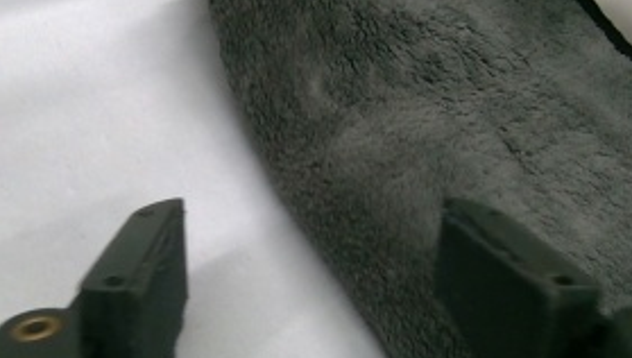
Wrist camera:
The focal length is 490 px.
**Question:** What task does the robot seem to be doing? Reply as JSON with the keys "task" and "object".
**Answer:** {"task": "reaching toward a cloth, perhaps to pick it up or fold it", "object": "dark grey fuzzy cloth"}

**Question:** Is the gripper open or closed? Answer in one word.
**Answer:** Open

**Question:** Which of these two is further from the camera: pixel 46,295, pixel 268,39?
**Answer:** pixel 268,39

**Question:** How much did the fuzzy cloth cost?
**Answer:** The photo can't show what the cloth cost, so I can't tell.

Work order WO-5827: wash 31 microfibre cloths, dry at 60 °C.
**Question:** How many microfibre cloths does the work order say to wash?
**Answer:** The work order says to wash 31 microfibre cloths.

